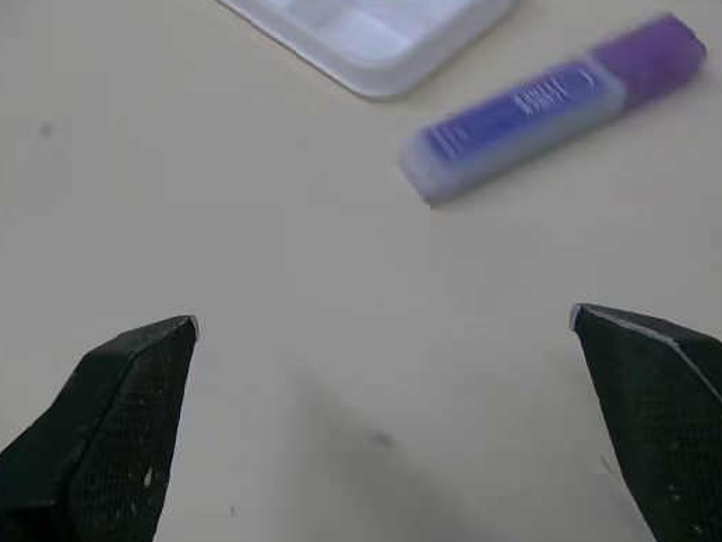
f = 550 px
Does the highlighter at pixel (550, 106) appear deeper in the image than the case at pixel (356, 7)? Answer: no
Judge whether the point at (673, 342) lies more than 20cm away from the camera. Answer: no
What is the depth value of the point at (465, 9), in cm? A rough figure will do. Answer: 24cm
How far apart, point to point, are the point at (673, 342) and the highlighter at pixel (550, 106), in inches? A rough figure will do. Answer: 5in
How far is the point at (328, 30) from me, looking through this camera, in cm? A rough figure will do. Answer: 25cm
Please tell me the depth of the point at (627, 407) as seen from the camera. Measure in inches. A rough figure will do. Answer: 3in
